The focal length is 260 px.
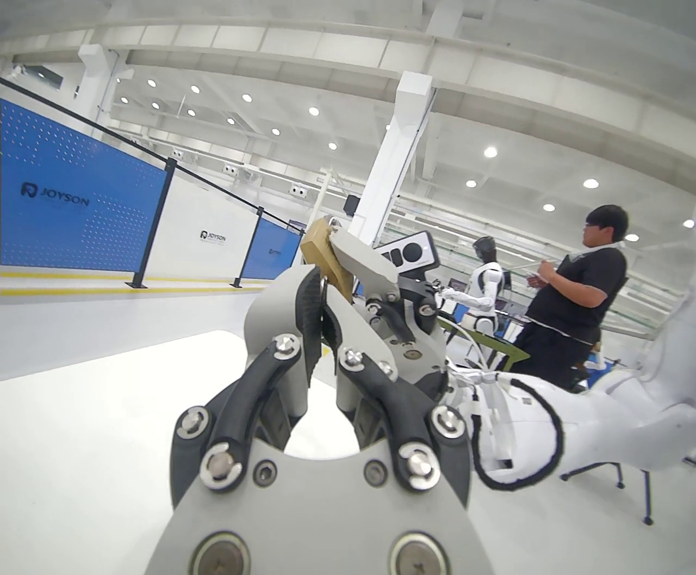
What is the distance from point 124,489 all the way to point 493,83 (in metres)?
8.058

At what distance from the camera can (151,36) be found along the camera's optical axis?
7.429 meters

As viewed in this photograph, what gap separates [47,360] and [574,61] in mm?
9639

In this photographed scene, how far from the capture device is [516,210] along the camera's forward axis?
7686 mm

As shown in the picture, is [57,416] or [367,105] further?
[367,105]

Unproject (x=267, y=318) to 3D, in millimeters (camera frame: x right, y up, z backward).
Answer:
(-23, -10, -98)

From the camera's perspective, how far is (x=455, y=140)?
7134 mm

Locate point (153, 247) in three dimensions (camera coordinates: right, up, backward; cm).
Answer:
(-159.1, 38.9, -230.8)

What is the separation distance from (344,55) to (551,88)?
4.792 m

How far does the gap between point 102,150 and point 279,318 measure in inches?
93.69

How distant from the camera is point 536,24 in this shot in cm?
494.6

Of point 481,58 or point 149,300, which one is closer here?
point 149,300

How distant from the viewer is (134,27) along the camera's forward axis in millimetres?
7479

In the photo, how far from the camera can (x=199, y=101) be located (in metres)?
8.166

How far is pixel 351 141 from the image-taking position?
8152 mm

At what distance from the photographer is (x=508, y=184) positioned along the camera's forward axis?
25.185 ft

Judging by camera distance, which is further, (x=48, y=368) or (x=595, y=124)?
(x=595, y=124)

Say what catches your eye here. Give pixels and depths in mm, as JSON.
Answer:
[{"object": "brass padlock", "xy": [321, 252], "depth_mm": 132}]
